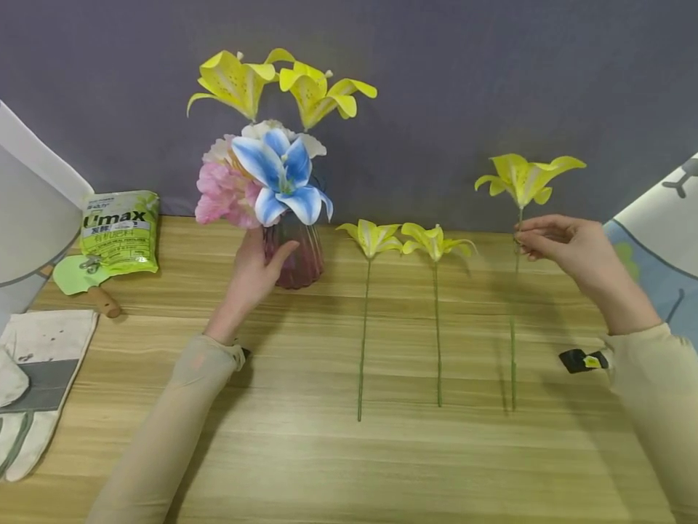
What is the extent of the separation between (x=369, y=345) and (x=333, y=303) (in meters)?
0.095

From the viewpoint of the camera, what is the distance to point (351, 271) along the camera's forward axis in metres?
0.586

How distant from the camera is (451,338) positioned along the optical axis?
1.736 ft

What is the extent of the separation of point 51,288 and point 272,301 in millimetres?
359

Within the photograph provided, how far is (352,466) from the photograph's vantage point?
0.406 m

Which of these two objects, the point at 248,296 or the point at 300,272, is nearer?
the point at 248,296

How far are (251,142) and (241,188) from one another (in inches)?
2.48

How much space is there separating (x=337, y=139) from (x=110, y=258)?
0.908m

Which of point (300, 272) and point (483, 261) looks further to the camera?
point (483, 261)

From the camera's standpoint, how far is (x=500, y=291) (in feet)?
1.961

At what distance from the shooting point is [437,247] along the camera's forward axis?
1.873 ft

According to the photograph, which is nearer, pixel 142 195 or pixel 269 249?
pixel 269 249

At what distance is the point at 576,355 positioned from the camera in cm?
41.5

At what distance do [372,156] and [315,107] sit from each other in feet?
3.057

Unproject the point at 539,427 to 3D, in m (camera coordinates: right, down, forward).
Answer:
(0.254, 0.246, 0.460)

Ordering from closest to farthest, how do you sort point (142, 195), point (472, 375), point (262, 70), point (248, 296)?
point (262, 70)
point (248, 296)
point (472, 375)
point (142, 195)

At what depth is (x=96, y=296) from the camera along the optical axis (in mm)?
494

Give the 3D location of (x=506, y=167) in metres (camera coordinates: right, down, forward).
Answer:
(0.211, -0.141, 0.459)

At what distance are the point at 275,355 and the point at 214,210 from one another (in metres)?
0.257

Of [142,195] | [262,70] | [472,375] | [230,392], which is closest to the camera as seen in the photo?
[262,70]

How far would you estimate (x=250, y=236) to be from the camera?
1.426 ft

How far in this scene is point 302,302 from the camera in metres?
0.547

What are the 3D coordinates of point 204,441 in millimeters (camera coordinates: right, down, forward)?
(-185, 254, 406)
